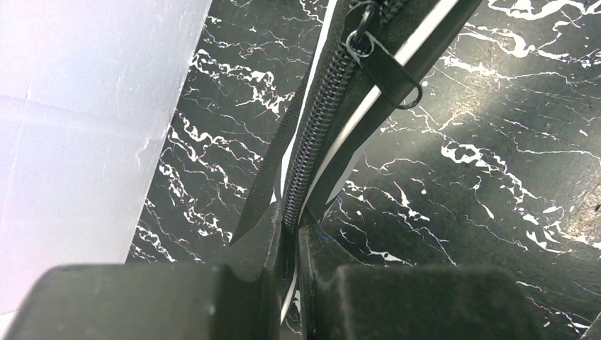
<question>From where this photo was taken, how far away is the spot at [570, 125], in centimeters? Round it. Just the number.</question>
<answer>31</answer>
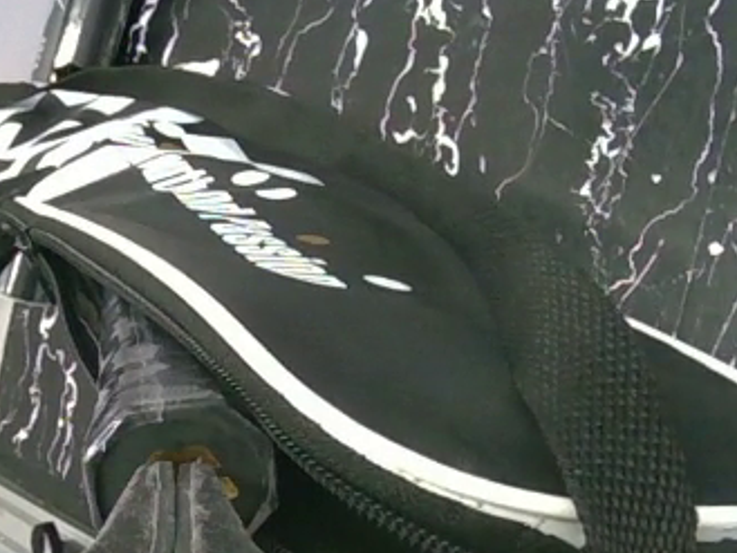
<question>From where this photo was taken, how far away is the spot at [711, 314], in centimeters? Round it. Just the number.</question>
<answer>51</answer>
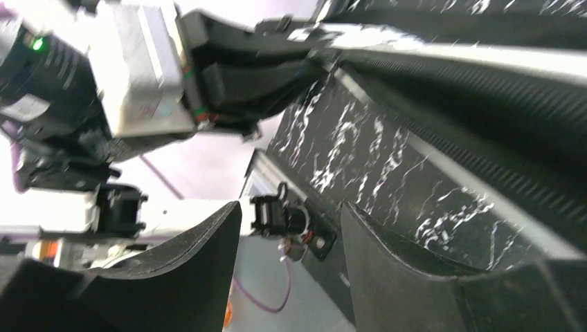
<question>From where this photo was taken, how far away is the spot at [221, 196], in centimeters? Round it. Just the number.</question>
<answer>90</answer>
